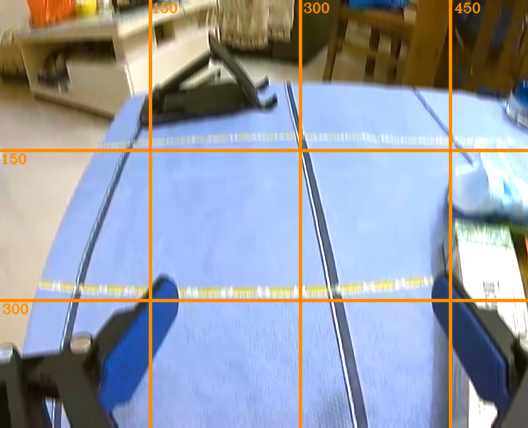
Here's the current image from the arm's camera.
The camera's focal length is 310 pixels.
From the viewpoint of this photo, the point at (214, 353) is 154 millimeters away.
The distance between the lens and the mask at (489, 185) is 162 millimeters.
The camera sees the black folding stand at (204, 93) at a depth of 336 millimeters.
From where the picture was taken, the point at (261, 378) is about 144 millimeters away.
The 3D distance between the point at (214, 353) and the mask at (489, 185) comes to 194 millimeters.
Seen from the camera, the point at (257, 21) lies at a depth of 1419 millimeters.
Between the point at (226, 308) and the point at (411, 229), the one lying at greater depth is the point at (411, 229).
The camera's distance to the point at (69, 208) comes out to 229 millimeters.
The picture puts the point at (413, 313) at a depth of 162 millimeters.
